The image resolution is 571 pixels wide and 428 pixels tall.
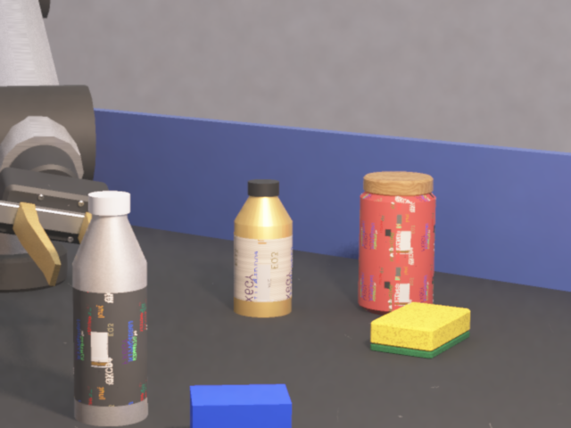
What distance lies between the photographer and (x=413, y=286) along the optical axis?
4.842 feet

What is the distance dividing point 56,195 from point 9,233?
0.05 m

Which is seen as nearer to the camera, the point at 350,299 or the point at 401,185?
the point at 401,185

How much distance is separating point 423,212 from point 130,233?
0.42 metres

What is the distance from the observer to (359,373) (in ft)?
4.21

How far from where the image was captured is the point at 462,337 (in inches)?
54.71

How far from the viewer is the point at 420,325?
1337mm

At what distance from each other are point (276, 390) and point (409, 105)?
328.9cm

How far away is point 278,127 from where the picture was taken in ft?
5.92

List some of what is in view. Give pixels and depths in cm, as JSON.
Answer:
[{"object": "bottle", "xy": [262, 253], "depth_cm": 146.4}, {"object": "sponge", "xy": [420, 330], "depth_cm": 132.9}]

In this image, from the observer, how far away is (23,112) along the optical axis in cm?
136.3

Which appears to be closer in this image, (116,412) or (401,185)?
(116,412)

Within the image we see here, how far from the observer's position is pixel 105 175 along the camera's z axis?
6.464ft

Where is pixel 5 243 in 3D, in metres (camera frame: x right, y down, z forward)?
(-0.285, 0.030, 1.581)

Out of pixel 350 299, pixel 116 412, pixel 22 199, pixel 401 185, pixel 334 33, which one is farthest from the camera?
pixel 334 33

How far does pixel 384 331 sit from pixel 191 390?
0.30 meters

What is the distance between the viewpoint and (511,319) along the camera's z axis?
4.841 ft

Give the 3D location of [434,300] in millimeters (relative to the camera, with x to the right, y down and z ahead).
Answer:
(150, 86, 1555)
